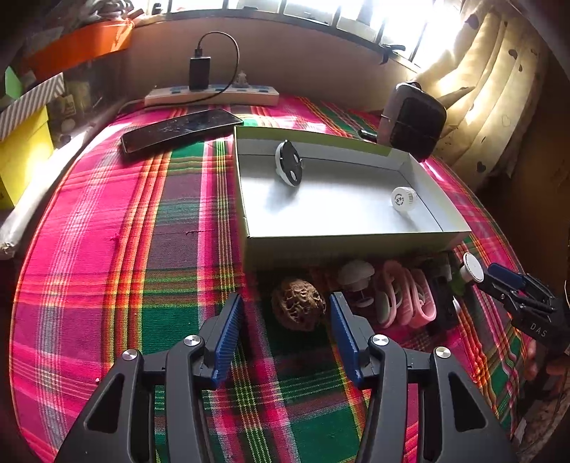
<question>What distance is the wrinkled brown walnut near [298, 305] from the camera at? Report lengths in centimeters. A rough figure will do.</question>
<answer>11 centimeters</answer>
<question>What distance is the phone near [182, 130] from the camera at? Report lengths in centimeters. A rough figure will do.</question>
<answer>23 centimeters</answer>
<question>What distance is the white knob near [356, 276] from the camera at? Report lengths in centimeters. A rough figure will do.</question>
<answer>13 centimeters</answer>
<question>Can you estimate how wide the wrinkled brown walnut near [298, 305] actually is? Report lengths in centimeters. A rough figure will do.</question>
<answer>3 centimeters</answer>
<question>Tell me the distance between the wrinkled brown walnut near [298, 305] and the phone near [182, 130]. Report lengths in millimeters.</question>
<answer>245 millimeters</answer>
